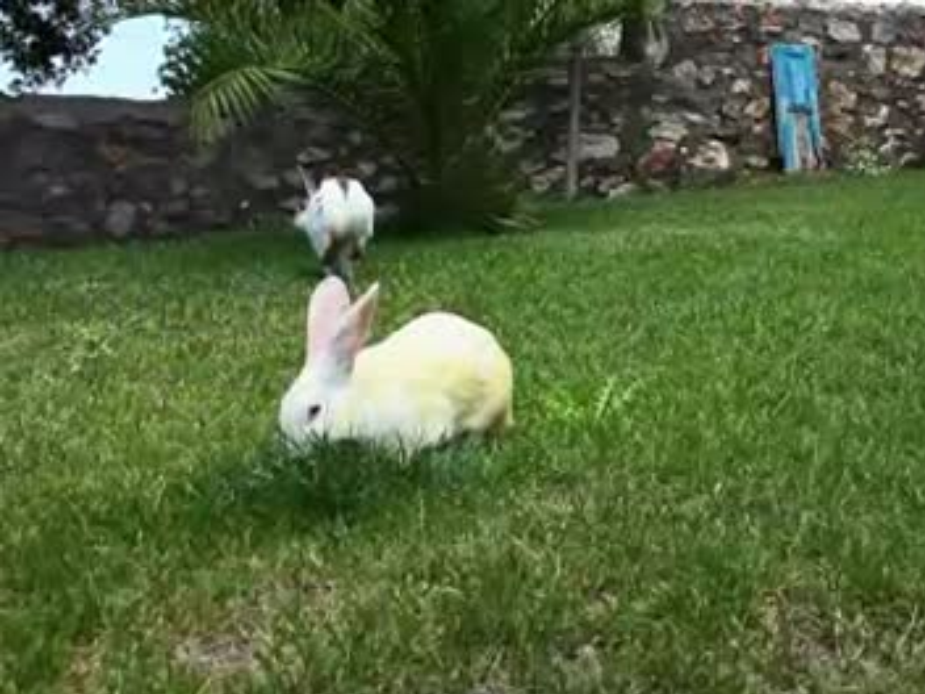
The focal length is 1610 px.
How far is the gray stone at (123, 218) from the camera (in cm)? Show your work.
Endpoints: (120, 199), (120, 237)
Physical size ~ 20.9 cm
Size in the image = 237 - 199 = 38 px
Depth = focal length * physical size / size in the image = 1610 * 20.9 / 38 = 885.5 cm
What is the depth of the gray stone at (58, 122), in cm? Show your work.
Endpoints: (33, 119), (79, 123)
Physical size ~ 24.7 cm
Size in the image = sqrt((79 - 33)**2 + (123 - 119)**2) = 46 px
Depth = focal length * physical size / size in the image = 1610 * 24.7 / 46 = 864.5 cm
